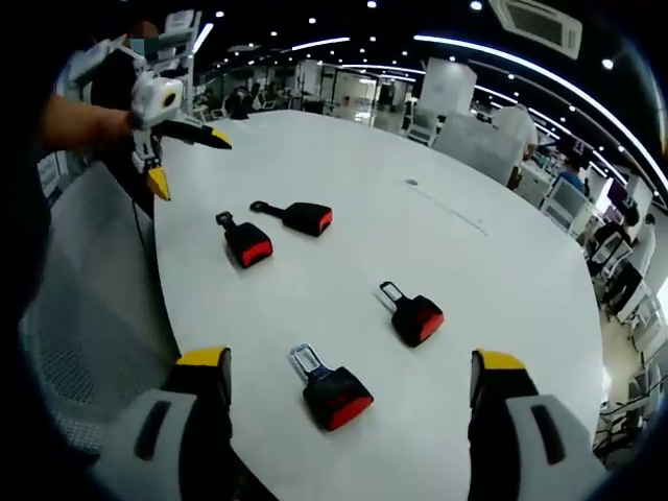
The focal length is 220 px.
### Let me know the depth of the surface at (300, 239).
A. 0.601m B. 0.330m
B. 0.330m

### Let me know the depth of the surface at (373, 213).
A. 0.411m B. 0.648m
A. 0.411m

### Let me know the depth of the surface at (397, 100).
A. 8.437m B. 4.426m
B. 4.426m

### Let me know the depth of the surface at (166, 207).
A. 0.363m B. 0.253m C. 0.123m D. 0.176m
A. 0.363m

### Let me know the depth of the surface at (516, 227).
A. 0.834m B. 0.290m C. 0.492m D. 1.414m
C. 0.492m

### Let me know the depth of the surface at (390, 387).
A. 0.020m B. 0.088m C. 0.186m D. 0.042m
C. 0.186m

